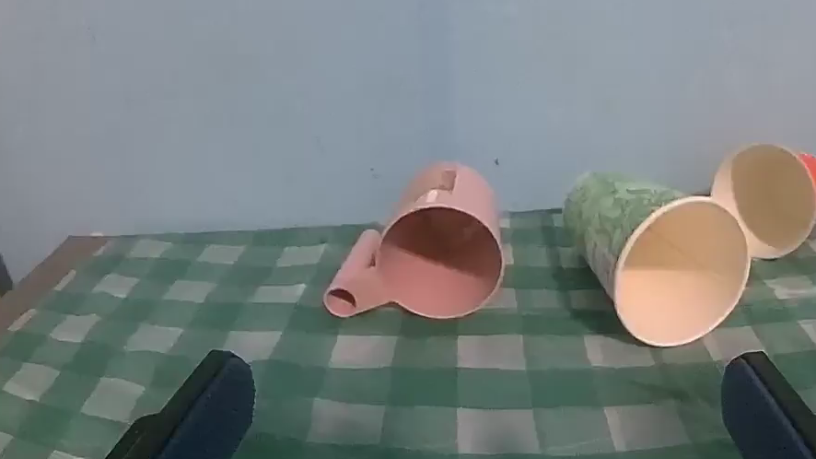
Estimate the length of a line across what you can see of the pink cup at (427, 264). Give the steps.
True size ~ 7.3 cm
Edges: (386, 226), (476, 309)
Apparent size = sqrt((476 - 386)**2 + (309 - 226)**2) = 122 px
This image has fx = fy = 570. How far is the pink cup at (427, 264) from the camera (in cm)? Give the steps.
Depth = focal length * true size / apparent size = 570 * 7.3 / 122 = 34.1 cm
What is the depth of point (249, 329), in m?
0.31
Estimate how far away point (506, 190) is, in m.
0.46
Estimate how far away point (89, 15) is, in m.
0.38
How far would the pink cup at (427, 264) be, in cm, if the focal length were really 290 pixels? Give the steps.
Depth = focal length * true size / apparent size = 290 * 7.3 / 122 = 17.4 cm
